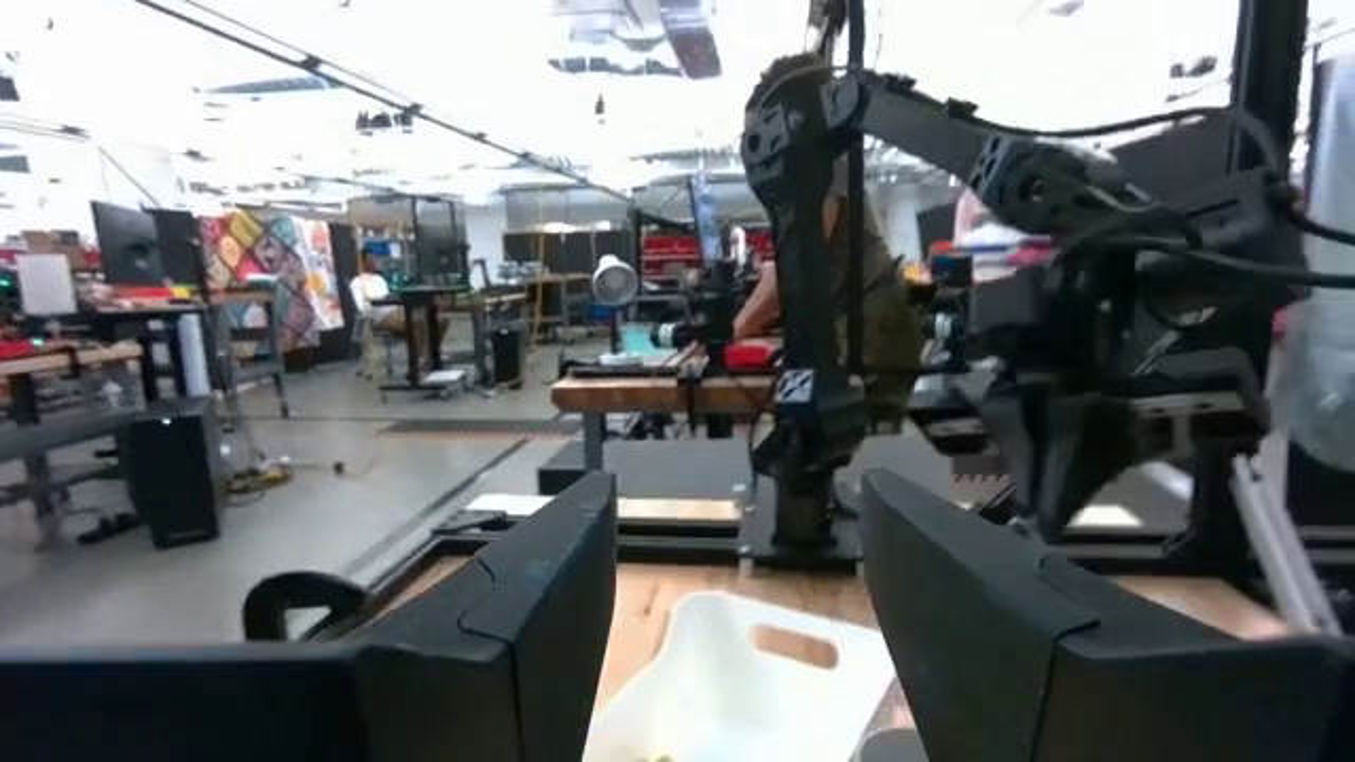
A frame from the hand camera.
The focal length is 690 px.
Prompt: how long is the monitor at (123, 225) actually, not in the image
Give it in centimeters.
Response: 39.0 cm

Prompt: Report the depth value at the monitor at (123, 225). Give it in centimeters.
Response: 353.9 cm

